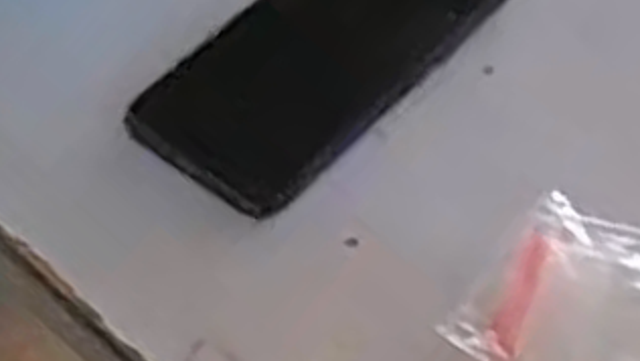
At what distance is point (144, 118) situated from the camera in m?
0.522

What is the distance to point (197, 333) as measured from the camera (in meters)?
0.480

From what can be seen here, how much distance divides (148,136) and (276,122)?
4.8 centimetres

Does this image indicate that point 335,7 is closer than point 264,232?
No

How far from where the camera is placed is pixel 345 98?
0.526 metres

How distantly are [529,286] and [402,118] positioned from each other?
9.0cm

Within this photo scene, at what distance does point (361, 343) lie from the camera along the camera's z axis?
1.536ft

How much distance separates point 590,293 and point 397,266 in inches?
2.69

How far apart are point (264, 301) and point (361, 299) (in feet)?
0.115

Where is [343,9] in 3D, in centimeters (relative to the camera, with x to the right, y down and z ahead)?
(0.9, -6.9, 54.8)

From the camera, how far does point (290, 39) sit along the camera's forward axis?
1.773ft

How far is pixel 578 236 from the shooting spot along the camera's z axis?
19.04 inches

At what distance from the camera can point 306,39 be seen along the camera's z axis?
54.0cm

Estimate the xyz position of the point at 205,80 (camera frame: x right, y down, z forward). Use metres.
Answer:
(-0.044, -0.039, 0.531)

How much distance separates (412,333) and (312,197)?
0.219 feet

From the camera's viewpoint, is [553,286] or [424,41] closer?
[553,286]

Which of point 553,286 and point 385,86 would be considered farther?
point 385,86

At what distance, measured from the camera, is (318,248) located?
0.490m

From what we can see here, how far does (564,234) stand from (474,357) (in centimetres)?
5.9

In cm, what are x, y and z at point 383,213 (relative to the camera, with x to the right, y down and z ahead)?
(2.3, 1.2, 49.7)

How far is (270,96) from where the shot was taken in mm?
528
